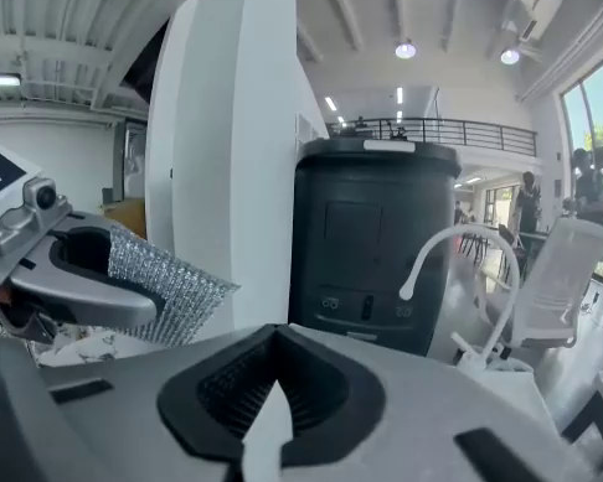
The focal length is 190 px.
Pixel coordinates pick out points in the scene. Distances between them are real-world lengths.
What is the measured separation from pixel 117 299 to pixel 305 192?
0.536 m

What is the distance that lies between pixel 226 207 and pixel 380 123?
6.794 meters

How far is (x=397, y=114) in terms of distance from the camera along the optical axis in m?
5.054

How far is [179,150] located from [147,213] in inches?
34.29

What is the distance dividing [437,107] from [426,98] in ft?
1.405

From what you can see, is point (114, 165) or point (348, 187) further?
point (114, 165)

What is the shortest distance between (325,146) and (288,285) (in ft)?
1.363

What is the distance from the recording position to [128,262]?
0.283ft

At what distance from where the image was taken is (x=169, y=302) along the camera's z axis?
0.355 ft

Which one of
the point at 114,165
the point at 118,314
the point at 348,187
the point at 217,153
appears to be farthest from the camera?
the point at 114,165

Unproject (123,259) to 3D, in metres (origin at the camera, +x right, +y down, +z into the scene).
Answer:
(-0.107, 0.013, 0.084)

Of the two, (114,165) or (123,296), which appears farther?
(114,165)

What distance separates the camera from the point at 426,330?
569mm

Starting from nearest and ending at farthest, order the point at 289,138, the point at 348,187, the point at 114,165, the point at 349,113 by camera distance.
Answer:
the point at 289,138
the point at 348,187
the point at 114,165
the point at 349,113

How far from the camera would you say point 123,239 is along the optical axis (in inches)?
3.20

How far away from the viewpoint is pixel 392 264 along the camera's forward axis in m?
0.545

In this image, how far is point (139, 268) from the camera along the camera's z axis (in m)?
0.090

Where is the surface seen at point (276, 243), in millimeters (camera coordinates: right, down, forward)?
(-64, 6, 470)

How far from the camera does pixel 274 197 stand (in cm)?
43.4

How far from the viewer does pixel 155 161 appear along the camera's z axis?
2.874ft

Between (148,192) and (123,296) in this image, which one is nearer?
(123,296)

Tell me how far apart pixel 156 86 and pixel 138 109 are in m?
1.955

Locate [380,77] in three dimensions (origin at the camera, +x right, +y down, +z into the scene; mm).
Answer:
(2492, -4823, 4301)
